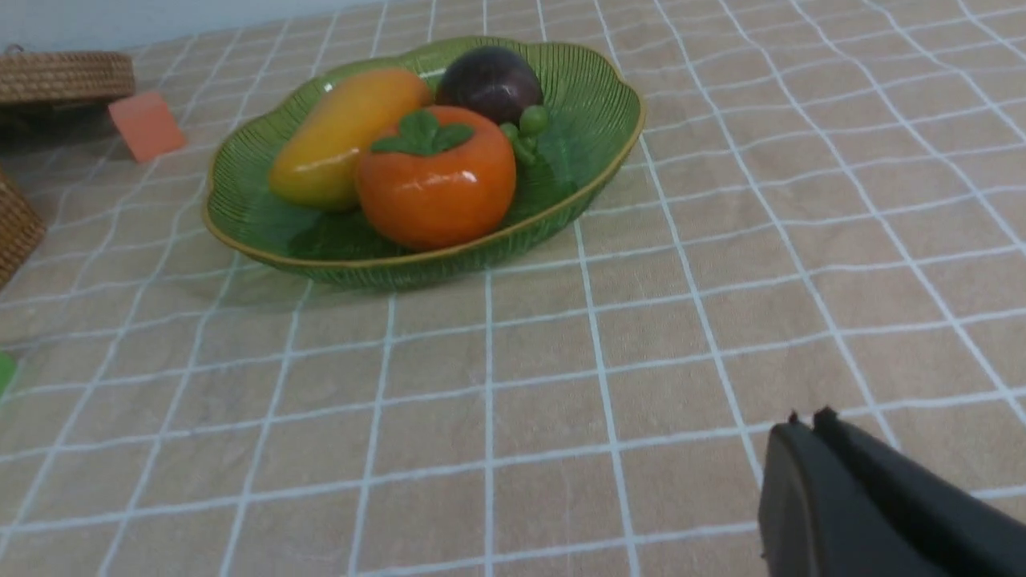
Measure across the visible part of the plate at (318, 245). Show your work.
Real size: about 24.2 cm
Opposite edges: (204, 221), (644, 109)
Size in pixels = sqrt((644 - 204)^2 + (221 - 109)^2) = 454 px
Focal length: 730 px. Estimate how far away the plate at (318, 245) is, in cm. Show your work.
Depth = focal length * real size / size in pixels = 730 * 24.2 / 454 = 38.9 cm
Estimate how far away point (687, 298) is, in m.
0.34
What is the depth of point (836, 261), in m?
0.34
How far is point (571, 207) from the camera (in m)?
0.35
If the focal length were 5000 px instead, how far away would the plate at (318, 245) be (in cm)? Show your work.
Depth = focal length * real size / size in pixels = 5000 * 24.2 / 454 = 266.5 cm
